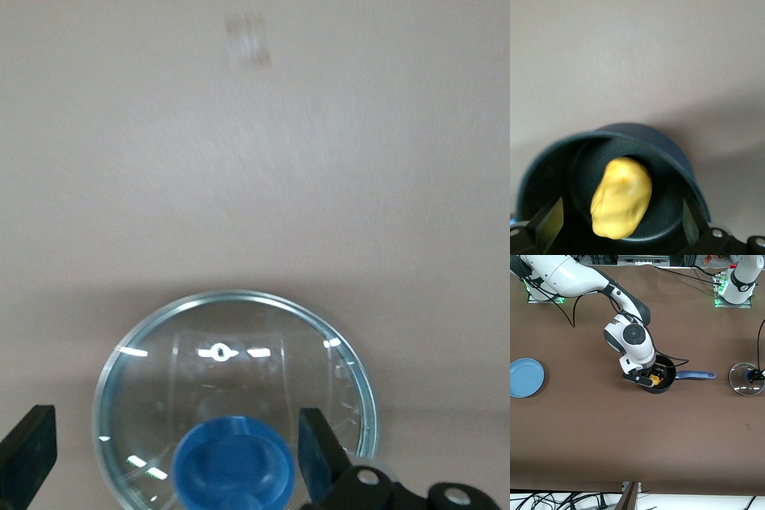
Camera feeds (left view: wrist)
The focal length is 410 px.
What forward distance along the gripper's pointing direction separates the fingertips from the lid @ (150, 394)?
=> The lid @ (150, 394) lies ahead of the gripper tips, along the gripper axis, by 3.3in.
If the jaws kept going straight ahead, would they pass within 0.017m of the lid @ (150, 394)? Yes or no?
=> No.
